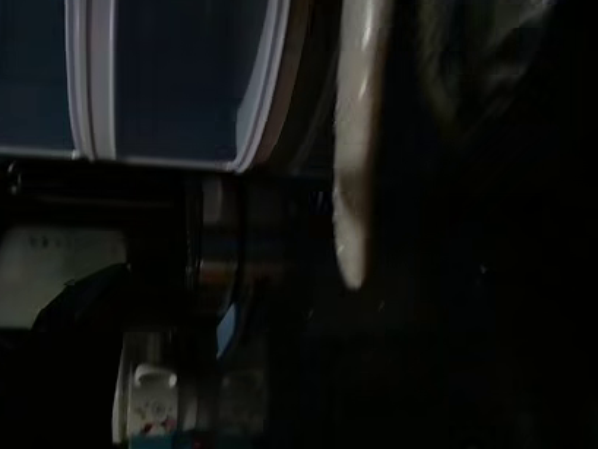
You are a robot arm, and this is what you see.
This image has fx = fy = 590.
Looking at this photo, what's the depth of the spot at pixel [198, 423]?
75.1 centimeters from the camera.
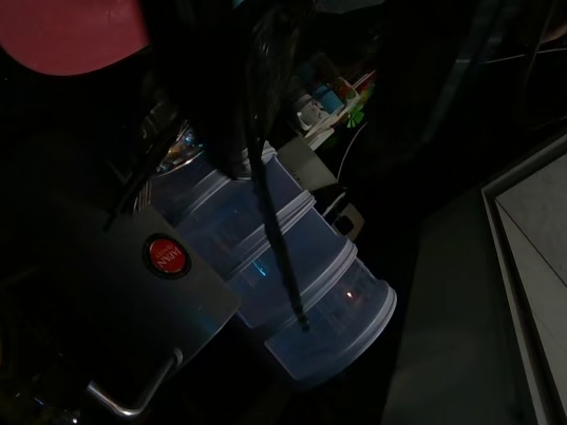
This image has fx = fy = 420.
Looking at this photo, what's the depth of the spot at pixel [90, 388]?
25.3 centimeters from the camera.
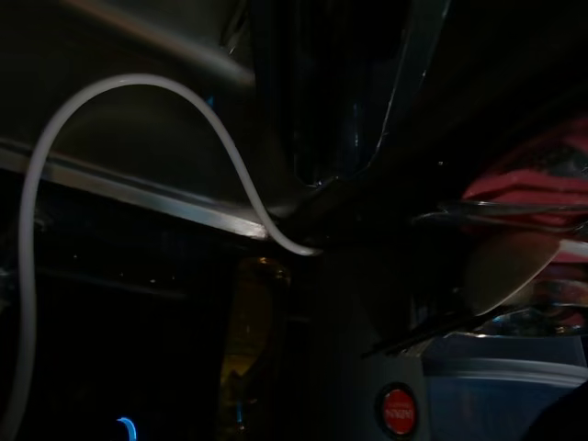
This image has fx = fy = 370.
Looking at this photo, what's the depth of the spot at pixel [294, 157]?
8.0 centimeters from the camera.
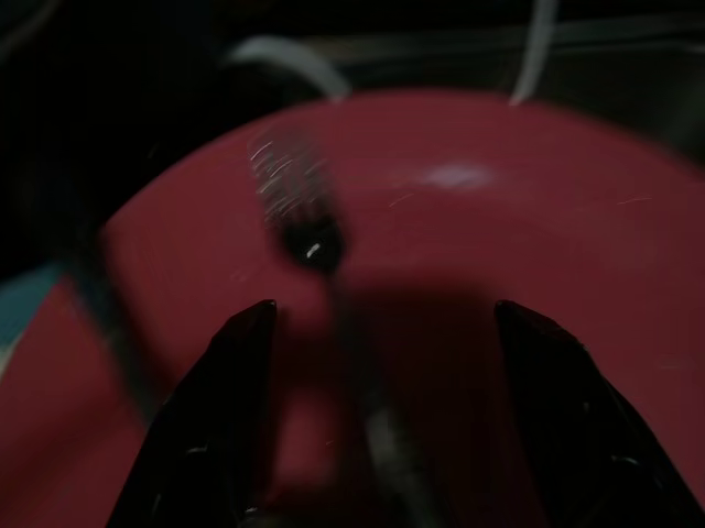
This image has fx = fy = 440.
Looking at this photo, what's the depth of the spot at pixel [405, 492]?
8.6 centimeters from the camera.
